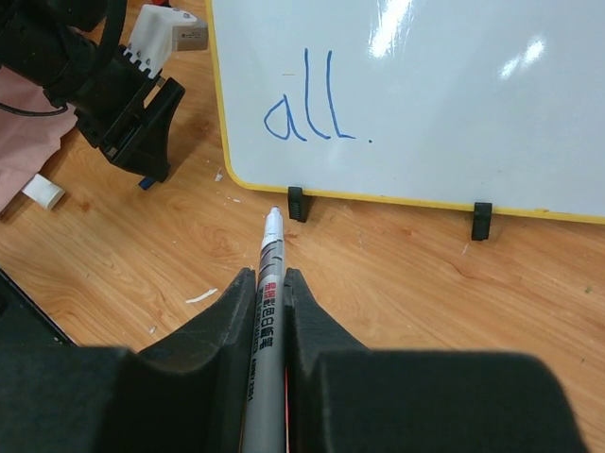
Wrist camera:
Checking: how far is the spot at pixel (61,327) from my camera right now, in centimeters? The depth is 40.9 centimeters.
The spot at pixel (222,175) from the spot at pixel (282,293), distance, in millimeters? Looks like 338 millimeters.
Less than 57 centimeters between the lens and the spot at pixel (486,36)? yes
